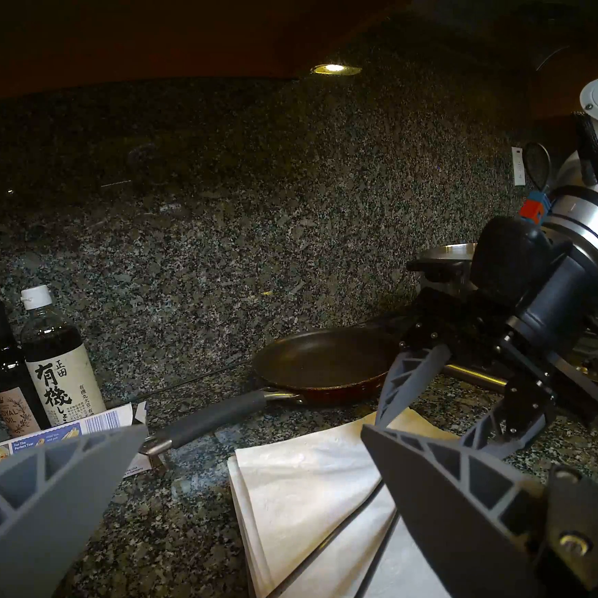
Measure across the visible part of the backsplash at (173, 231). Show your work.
Actual size ≈ 44.6 cm
Endpoints: (127, 82), (215, 368)
Size in the image = √((215 − 127)² + (368 − 82)²) = 299 px
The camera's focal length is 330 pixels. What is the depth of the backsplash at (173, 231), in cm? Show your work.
Depth = focal length × actual size / size in the image = 330 × 44.6 / 299 = 49.2 cm
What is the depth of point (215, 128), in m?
0.47
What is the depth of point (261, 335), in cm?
58.4
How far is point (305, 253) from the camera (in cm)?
58.6
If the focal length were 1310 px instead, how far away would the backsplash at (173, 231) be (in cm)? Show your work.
Depth = focal length × actual size / size in the image = 1310 × 44.6 / 299 = 195.4 cm
